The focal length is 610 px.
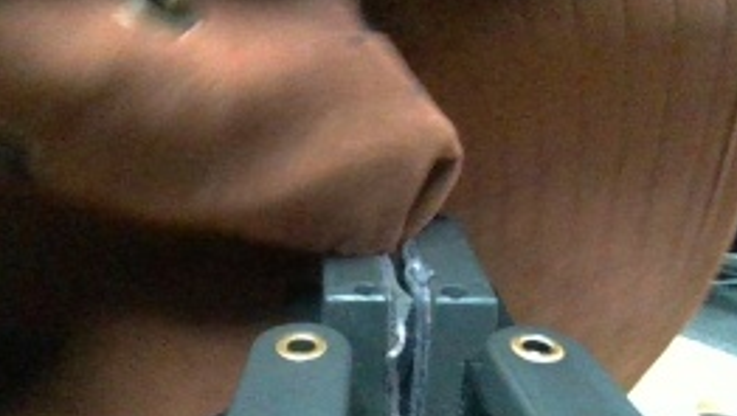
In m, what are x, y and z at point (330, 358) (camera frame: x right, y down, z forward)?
(-0.005, 0.018, 0.071)

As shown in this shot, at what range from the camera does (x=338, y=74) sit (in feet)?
0.289

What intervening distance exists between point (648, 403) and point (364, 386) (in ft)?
1.558

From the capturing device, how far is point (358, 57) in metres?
0.089

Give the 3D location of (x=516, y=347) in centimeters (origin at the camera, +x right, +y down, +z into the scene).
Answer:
(1.8, 1.7, 7.6)

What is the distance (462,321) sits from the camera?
0.083 m

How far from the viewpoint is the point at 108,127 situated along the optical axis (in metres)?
0.101

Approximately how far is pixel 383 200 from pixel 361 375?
0.085 ft

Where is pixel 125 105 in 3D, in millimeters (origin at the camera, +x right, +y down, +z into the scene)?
(-41, -17, 99)

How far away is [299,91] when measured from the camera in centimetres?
8.6

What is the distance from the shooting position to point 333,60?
0.088 meters

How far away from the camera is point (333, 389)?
65mm

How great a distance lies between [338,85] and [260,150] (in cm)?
1.5

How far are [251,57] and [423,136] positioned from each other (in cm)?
2.8

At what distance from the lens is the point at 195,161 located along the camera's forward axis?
0.096 m

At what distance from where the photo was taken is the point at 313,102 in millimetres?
87
